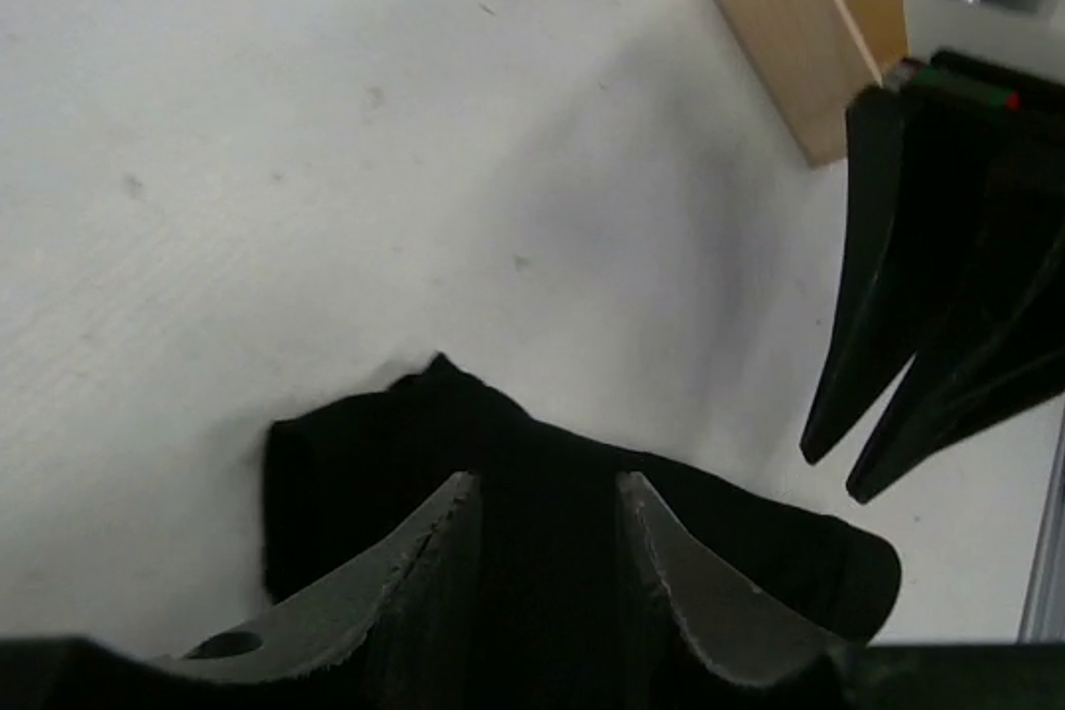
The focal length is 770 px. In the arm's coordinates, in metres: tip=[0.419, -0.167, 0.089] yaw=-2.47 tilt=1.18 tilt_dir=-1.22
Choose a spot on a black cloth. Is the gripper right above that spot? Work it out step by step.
Black cloth: pixel (357, 462)
Going straight down, the gripper lands at: (382, 495)
Gap right in the picture ≈ -0.007 m
Gap up in the picture ≈ 0.008 m
Picture right, in the arm's axes = (cos(yaw), sin(yaw)) = (cos(-2.47), sin(-2.47)) = (-0.783, -0.622)
Picture up, in the arm's axes = (-sin(yaw), cos(yaw)) = (0.622, -0.783)
Move = gap right * picture right + gap up * picture up = -0.007 * (-0.783, -0.622) + 0.008 * (0.622, -0.783) = (0.010, -0.002) m
Goal = tip + move = (0.419, -0.167) + (0.010, -0.002) = (0.429, -0.169) m
Distance to move = sqrt(0.010^2 + (-0.002)^2) = 0.010 m
Lined up (within 0.02 m)? 0.010 < 0.02, so yes
